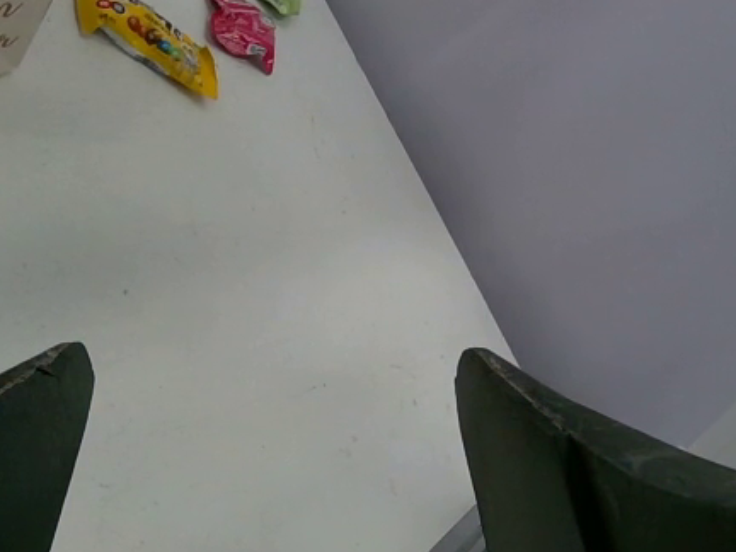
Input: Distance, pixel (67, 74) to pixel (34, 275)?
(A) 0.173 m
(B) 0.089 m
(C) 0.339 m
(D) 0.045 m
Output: A
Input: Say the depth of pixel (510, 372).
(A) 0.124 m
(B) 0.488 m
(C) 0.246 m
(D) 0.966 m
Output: A
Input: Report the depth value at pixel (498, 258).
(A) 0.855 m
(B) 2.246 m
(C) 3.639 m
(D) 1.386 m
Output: A
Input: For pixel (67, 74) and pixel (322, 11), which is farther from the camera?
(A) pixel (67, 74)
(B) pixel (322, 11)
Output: B
